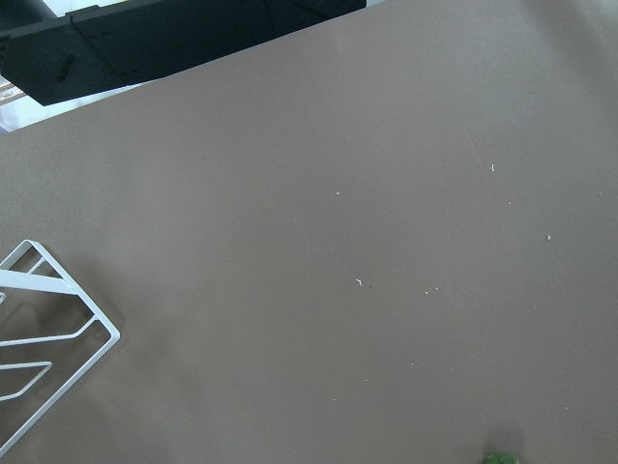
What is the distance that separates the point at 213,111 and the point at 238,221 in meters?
0.12

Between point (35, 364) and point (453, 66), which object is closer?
point (35, 364)

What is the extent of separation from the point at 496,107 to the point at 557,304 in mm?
192

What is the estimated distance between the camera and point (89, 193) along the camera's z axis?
0.45 m

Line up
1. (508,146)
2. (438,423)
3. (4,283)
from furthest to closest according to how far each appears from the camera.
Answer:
(508,146)
(438,423)
(4,283)

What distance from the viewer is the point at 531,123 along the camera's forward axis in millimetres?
429

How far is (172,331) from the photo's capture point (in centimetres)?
41.2

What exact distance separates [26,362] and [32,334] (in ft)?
0.08

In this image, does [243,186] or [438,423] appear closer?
[438,423]

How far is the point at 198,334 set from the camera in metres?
0.41

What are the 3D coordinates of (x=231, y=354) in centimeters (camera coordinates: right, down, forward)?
(-7.0, 11.0, 40.5)

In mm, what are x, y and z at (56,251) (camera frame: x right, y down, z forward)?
(-245, 19, 435)

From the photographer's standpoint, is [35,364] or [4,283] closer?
[4,283]

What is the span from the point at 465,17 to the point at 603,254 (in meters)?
0.27

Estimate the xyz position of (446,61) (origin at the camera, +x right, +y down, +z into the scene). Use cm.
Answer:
(13.6, -17.0, 44.8)

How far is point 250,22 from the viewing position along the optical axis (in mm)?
475

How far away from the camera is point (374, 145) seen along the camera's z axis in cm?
43.5

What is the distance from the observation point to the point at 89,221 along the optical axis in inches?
17.29

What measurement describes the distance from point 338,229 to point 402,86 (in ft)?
0.52

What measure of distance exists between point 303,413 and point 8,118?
1.678 feet

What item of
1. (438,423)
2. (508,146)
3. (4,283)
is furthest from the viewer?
(508,146)

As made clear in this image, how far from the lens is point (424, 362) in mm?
392

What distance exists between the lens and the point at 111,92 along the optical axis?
53.1 cm
